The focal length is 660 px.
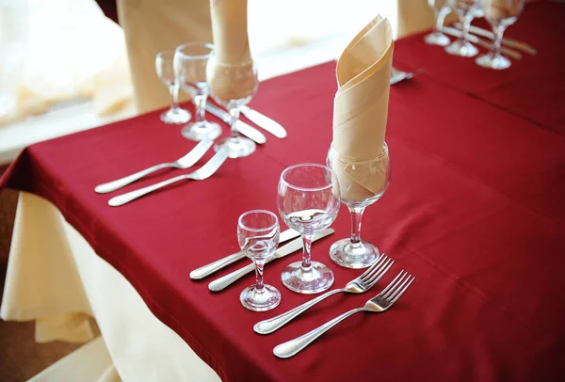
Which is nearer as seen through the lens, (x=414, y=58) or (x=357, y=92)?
(x=357, y=92)

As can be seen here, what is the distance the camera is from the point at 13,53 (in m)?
2.08

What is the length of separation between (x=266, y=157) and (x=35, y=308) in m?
0.59

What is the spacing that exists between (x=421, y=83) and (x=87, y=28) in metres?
1.24

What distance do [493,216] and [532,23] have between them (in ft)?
3.45

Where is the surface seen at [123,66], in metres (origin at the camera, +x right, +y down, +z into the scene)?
(-0.56, -0.44, 2.34)

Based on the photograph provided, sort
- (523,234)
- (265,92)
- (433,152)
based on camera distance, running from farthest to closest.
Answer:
(265,92) → (433,152) → (523,234)

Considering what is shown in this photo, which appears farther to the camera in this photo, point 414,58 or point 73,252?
point 414,58

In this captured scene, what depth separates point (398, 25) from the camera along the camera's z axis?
6.96 ft

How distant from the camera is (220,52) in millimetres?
1164

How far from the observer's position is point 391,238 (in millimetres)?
992

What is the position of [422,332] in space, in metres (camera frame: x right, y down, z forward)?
(0.17, 0.18, 0.82)

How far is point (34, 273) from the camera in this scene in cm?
132

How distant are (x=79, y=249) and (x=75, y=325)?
13.9 inches

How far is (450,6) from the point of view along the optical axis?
1.65 m

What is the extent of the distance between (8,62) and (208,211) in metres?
1.35

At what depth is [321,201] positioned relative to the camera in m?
0.86

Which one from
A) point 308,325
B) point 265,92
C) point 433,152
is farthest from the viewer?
point 265,92

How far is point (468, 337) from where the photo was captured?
82cm

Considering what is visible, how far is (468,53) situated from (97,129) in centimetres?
93

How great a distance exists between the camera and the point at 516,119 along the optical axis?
1.35 metres

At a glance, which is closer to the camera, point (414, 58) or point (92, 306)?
point (92, 306)

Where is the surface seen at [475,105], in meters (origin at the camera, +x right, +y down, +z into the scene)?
(0.41, -0.18, 1.40)
